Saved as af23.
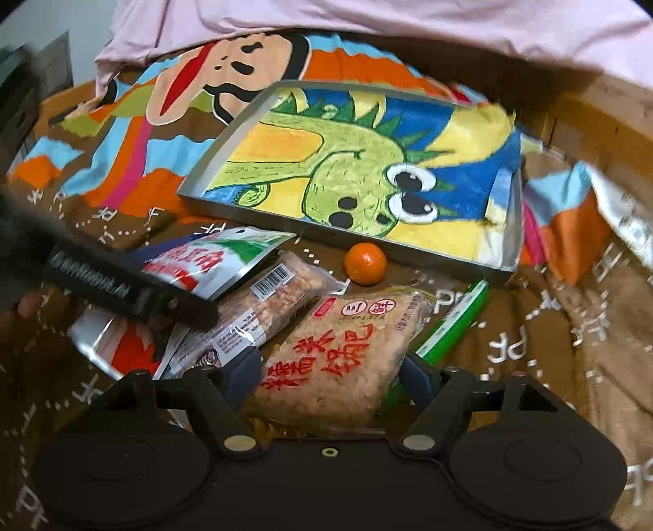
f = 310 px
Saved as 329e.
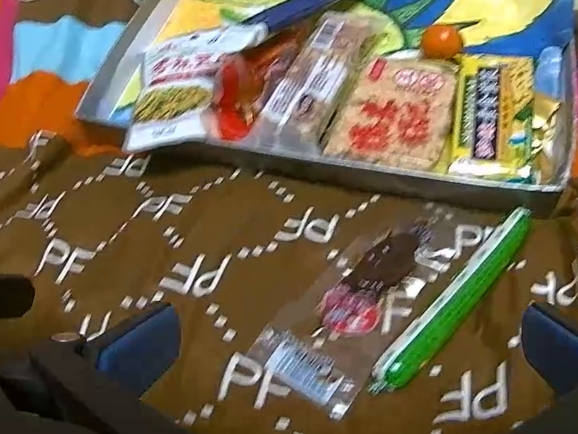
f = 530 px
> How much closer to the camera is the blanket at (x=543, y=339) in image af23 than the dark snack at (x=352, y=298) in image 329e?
103 millimetres
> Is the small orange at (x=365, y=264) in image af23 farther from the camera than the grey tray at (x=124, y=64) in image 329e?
No
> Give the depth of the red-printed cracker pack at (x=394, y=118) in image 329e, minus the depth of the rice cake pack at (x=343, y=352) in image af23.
213 millimetres
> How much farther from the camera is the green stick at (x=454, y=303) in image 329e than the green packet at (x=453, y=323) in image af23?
51 millimetres
